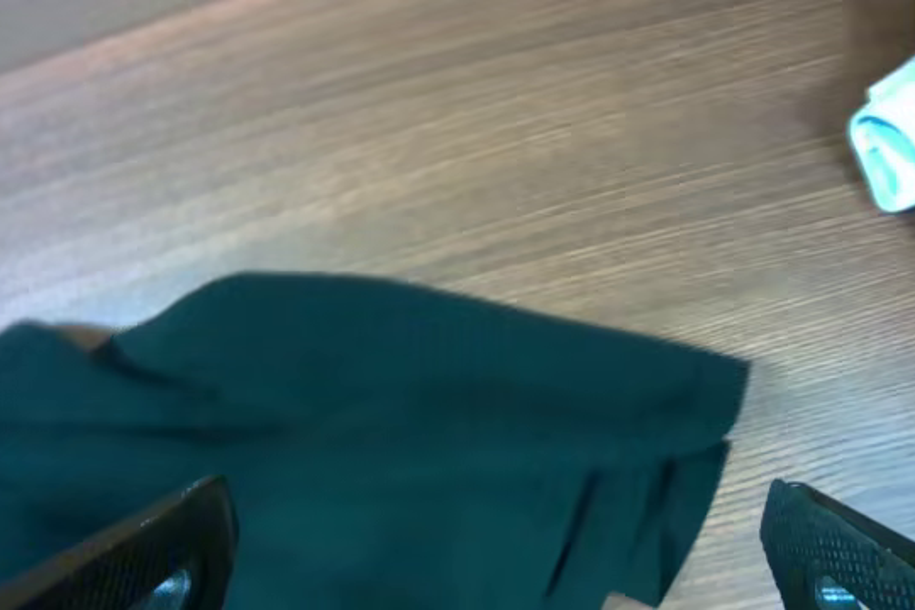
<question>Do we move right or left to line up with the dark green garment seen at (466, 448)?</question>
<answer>Left.</answer>
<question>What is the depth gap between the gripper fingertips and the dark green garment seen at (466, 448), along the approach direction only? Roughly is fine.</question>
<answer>13 centimetres ahead.</answer>
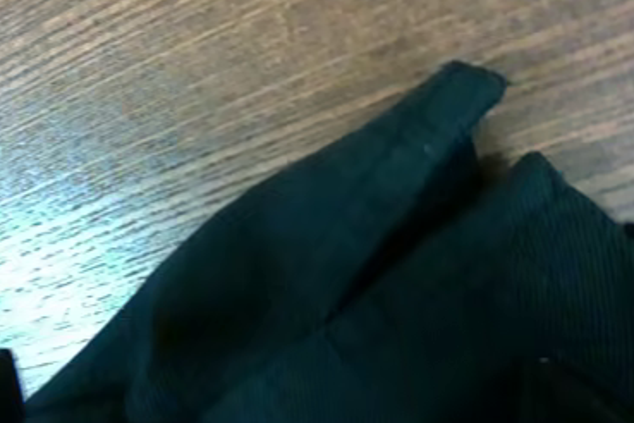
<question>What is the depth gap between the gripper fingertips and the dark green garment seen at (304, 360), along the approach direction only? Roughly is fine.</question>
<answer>1 centimetre ahead.</answer>
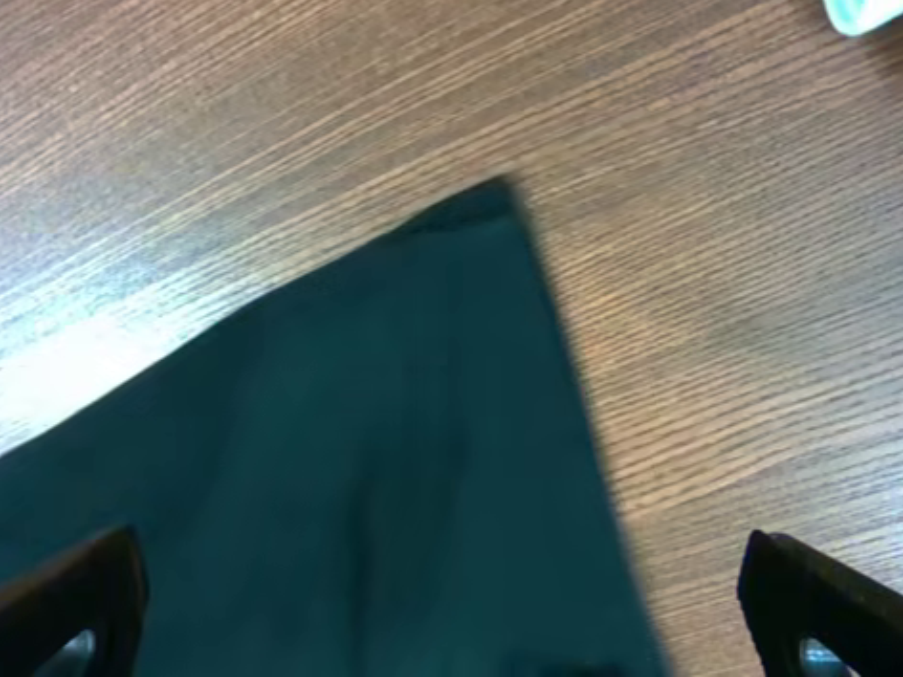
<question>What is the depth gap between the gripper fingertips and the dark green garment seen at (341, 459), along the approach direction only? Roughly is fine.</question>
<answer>12 centimetres ahead.</answer>
